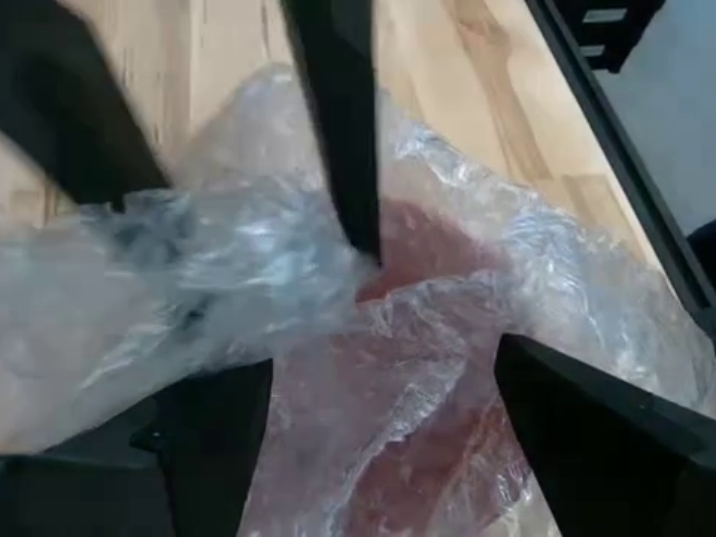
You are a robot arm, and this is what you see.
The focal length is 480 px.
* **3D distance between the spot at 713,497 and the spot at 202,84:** 0.30 meters
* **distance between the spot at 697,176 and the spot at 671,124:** 0.20 meters
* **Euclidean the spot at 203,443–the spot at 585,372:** 0.06 meters
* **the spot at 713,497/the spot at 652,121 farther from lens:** the spot at 652,121
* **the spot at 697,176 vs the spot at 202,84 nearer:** the spot at 202,84
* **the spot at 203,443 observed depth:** 0.07 meters
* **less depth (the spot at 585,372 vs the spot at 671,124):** the spot at 585,372
